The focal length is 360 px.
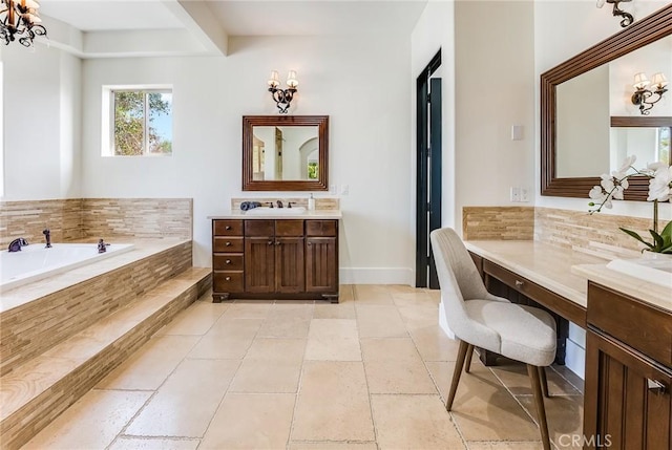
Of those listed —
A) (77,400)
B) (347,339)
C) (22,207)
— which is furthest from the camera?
(22,207)

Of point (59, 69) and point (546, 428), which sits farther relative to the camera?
point (59, 69)

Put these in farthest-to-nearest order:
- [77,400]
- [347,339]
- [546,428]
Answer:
[347,339] → [77,400] → [546,428]

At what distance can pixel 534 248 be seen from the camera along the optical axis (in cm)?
243

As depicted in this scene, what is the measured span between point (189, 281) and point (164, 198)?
3.93ft

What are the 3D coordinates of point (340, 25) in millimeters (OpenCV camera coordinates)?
(52, -2190, 4000)

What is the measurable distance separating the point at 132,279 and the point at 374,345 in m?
2.12

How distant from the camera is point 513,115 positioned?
2.72 m

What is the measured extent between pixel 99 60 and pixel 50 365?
3805mm

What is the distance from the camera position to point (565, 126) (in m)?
2.43

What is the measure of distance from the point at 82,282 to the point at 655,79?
3.52 meters

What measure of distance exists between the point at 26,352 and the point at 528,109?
3583 mm

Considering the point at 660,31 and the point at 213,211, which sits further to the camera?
the point at 213,211

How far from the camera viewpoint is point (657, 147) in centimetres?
174

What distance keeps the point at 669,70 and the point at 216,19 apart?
3787 mm

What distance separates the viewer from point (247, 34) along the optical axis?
4.18 metres

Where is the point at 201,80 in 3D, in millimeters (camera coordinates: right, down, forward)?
(-1591, -1709, 4297)

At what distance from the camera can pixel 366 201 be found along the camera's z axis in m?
4.35

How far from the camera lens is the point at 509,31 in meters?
2.69

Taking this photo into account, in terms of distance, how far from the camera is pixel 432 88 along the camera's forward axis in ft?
13.0

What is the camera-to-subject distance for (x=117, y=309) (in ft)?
9.45

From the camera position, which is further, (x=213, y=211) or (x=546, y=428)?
(x=213, y=211)

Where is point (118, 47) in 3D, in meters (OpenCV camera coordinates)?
(-2.47, -2.01, 4.12)
